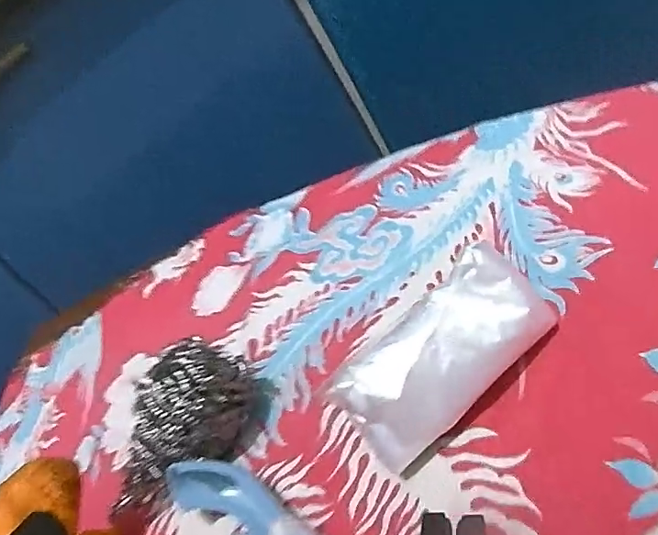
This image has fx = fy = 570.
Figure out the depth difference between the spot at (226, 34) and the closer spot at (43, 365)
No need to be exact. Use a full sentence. Depth-wise, the spot at (226, 34) exceeds the spot at (43, 365) by 0.07 m.
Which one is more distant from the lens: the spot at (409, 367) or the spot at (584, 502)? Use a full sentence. For the spot at (409, 367) versus the spot at (584, 502), the deeper object is the spot at (409, 367).
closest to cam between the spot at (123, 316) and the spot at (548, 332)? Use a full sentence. In the depth comparison of the spot at (123, 316) and the spot at (548, 332), the closer one is the spot at (548, 332).
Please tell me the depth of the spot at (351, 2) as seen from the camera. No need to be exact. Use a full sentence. In camera coordinates, the spot at (351, 2) has a depth of 0.46 m.
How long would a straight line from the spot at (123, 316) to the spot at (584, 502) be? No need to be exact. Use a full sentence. The straight-line distance between the spot at (123, 316) and the spot at (584, 502) is 0.31 m.
